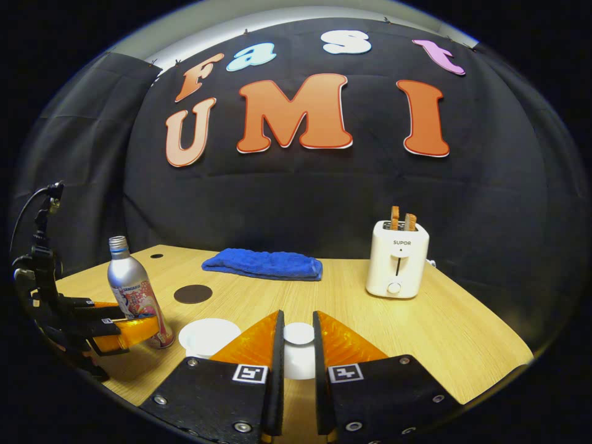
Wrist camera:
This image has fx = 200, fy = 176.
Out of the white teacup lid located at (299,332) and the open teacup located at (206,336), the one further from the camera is the open teacup.
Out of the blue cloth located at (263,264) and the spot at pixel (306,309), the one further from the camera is the blue cloth located at (263,264).
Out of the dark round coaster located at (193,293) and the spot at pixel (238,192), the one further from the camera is the spot at pixel (238,192).
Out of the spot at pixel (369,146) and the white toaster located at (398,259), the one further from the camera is the spot at pixel (369,146).
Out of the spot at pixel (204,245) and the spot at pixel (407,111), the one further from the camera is the spot at pixel (204,245).
